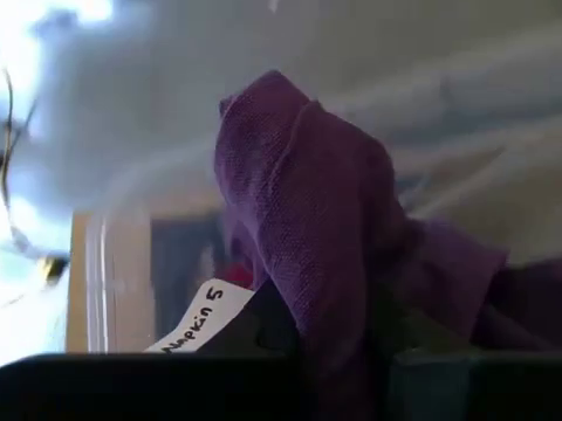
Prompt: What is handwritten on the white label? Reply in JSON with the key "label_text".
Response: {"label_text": "Napkin 5"}

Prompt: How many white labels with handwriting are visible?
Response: One

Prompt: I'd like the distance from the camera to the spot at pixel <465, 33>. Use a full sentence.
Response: The camera's distance to the spot at pixel <465, 33> comes out to 0.304 metres.

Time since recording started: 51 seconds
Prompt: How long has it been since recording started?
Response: 51 seconds

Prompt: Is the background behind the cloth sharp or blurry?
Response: Blurry

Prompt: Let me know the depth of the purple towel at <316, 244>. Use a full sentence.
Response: The z-distance from the camera to the purple towel at <316, 244> is 0.075 metres.

